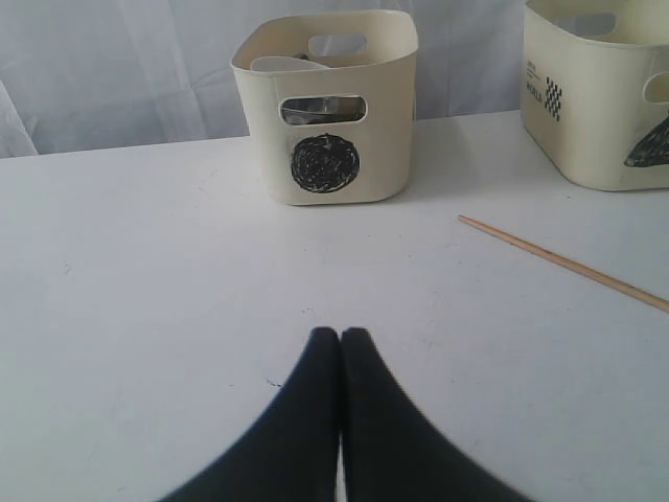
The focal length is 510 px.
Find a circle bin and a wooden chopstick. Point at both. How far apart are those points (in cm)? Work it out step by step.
Circle bin: at (349, 156), depth ≈ 48.7 cm
Wooden chopstick: at (617, 284), depth ≈ 38.5 cm
Offset across the image ≈ 22.4 cm
Depth offset = 48.7 - 38.5 = 10.2 cm
Total distance = √(offset across the image² + depth offset²) = √(22.4² + 10.2²) = 24.6 cm
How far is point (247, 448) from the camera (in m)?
0.071
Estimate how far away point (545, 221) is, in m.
0.472
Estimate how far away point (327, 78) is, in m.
0.440
